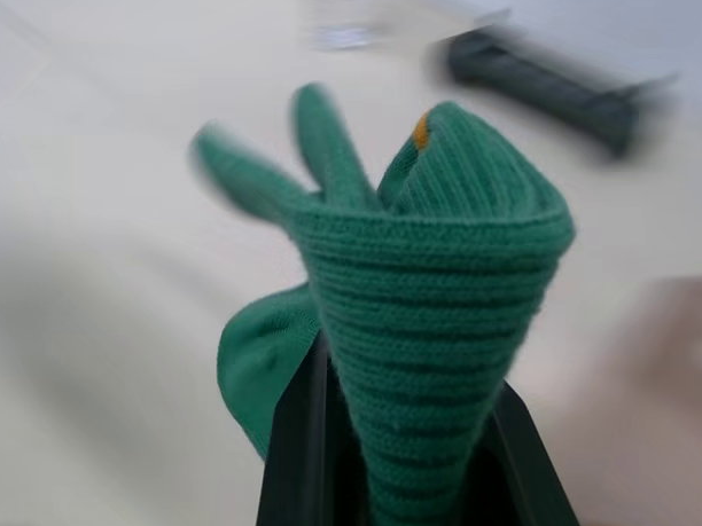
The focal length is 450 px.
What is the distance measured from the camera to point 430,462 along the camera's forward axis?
0.056 metres

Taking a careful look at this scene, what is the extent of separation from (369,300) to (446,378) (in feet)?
0.045

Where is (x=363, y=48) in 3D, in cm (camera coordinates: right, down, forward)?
(1.3, -23.2, 48.1)

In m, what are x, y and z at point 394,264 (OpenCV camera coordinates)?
(0.005, 0.000, 0.052)

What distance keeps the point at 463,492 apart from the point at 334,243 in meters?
0.038

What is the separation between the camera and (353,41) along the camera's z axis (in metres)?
0.489

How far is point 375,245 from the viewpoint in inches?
2.08

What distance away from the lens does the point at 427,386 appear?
55mm

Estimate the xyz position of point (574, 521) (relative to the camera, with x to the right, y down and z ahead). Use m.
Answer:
(0.027, 0.032, 0.054)

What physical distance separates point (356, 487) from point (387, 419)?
1.0cm

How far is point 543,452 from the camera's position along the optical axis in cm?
6.2

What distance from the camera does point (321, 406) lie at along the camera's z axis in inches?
2.46

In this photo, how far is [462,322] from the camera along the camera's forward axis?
0.176 feet

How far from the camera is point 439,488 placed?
2.25 inches

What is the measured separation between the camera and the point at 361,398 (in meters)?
0.057
